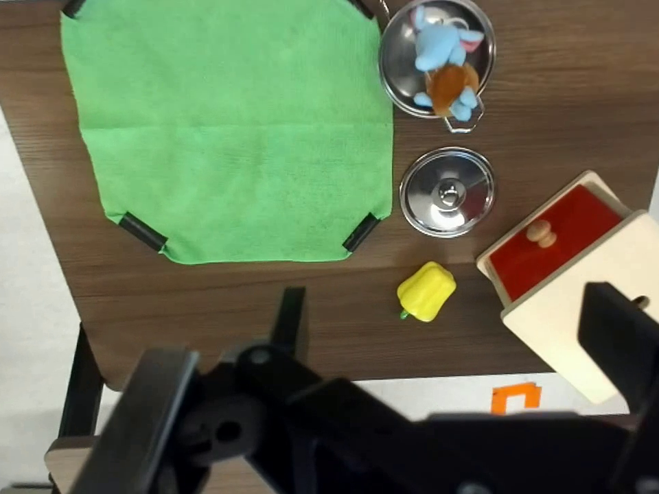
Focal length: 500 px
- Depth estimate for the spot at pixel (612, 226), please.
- Estimated at 40.2 centimetres.
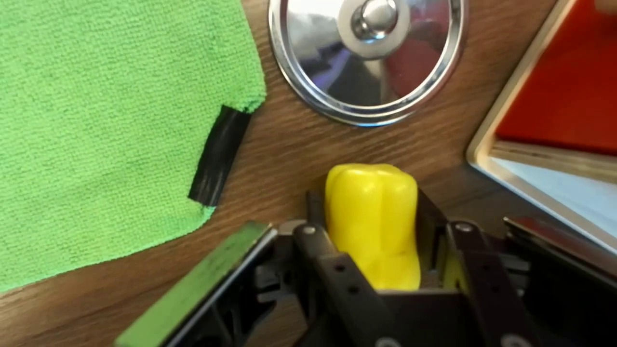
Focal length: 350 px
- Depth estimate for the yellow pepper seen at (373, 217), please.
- Estimated at 15.2 centimetres.
